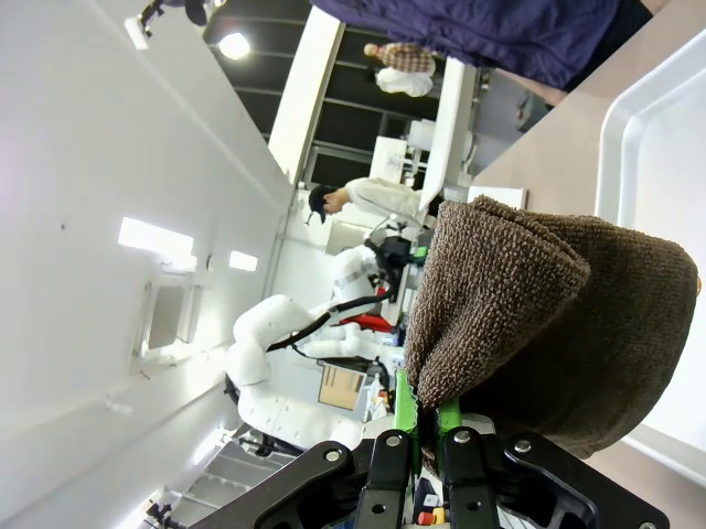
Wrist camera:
Query: Of the two, the surface at [213, 236] and the surface at [525, 327], which one is farther back?
Result: surface at [213, 236]
Query: Compute the depth of the surface at [220, 400] in camera coordinates. Report lengths in metres. Just the number.
Result: 4.71
Query: How far does the camera sit from the surface at [204, 411]? Report lengths in metres. Just the number.
Result: 4.20
Query: What is the depth value of the surface at [351, 348]? Report lengths in metres. Just the number.
Result: 2.42
Query: I'm wondering how far the surface at [626, 189] is from the surface at [614, 292]. Report lengths in metres. Just the number.
Result: 0.34
Query: Check which of the surface at [626, 189] and the surface at [614, 292] is farther from the camera.
Result: surface at [626, 189]
Query: Measure the surface at [525, 327] to the surface at [220, 400], straight line. Report lengths in metres. Just the number.
Result: 5.12
